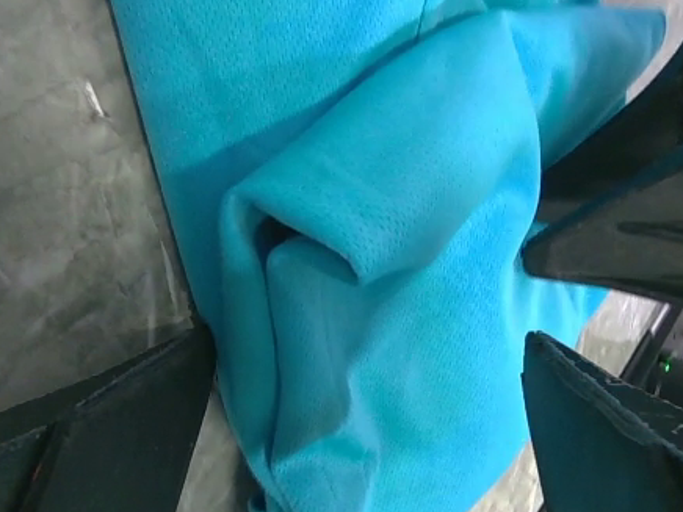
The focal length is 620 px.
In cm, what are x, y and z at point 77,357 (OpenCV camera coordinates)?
(-5.5, 2.1, 13.2)

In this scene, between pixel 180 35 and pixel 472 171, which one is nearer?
pixel 180 35

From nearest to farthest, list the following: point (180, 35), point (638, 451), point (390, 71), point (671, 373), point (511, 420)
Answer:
point (638, 451), point (180, 35), point (390, 71), point (511, 420), point (671, 373)

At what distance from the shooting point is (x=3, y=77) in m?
0.113

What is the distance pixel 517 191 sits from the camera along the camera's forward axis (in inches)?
7.26

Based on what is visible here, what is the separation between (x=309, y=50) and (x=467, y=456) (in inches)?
5.23

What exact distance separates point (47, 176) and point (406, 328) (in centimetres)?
9.4

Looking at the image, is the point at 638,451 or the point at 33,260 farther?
the point at 33,260

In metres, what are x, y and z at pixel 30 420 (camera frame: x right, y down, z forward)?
(-0.045, 0.024, 0.091)

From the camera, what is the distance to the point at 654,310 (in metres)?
0.482

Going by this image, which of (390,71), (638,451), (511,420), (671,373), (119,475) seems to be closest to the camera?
(638,451)

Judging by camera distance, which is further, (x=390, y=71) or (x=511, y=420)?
(x=511, y=420)

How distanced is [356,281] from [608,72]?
0.145m

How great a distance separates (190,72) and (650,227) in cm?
14.7

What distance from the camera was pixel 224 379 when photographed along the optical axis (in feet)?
0.510

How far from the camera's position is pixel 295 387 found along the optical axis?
5.76 inches

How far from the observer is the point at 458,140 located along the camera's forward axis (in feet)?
0.512

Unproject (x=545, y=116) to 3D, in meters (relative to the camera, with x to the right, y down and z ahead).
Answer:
(0.070, -0.048, 0.206)

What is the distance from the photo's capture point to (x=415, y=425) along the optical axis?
0.583 feet

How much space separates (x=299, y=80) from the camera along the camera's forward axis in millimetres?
146

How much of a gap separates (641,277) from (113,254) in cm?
16.5

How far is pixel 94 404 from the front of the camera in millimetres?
98

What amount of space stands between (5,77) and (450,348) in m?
0.127
